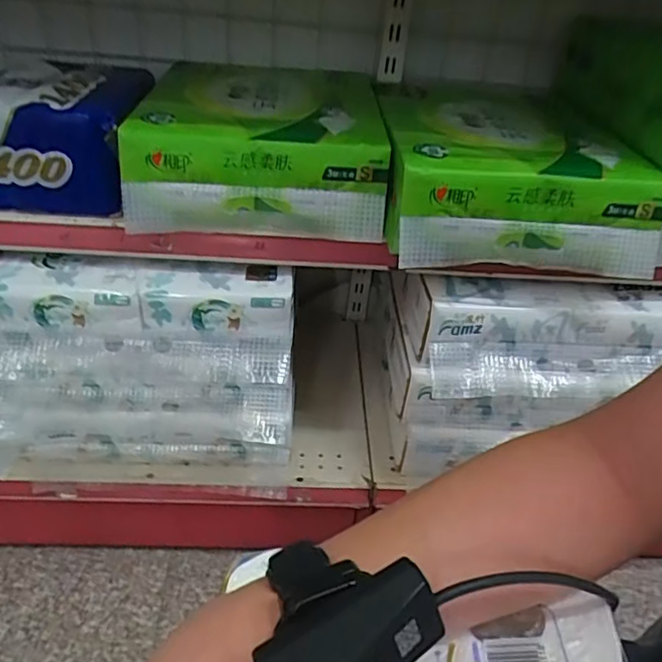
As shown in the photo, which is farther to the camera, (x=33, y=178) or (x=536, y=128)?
(x=536, y=128)

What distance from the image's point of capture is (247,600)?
247 millimetres

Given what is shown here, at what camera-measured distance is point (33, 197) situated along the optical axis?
59.6 centimetres

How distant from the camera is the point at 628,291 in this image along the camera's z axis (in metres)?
0.690

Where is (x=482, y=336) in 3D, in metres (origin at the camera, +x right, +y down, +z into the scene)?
(0.170, 0.006, 0.646)

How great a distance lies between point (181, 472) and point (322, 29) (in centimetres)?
60.3

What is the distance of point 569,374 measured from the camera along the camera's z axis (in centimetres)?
67.1

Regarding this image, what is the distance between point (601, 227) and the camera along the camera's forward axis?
58.7 centimetres

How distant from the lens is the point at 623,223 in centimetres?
58.8

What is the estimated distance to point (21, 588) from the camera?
32.25 inches

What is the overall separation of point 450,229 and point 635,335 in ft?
0.918

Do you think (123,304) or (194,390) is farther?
(194,390)

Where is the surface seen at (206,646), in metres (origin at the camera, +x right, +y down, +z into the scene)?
(-0.050, 0.128, 0.233)

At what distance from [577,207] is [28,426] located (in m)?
0.673

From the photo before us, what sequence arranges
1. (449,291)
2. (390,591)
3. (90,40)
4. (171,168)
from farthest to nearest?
(90,40) → (449,291) → (171,168) → (390,591)

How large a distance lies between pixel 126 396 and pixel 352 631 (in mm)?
534

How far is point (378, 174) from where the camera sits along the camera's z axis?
0.582 m

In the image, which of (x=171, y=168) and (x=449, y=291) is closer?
(x=171, y=168)

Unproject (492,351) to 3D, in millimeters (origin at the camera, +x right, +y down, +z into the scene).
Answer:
(184, 23, 657)

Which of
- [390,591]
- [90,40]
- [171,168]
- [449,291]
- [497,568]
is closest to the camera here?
[390,591]

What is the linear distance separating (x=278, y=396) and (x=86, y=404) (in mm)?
228

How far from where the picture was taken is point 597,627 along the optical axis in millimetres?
270

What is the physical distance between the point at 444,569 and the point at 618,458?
10.2cm
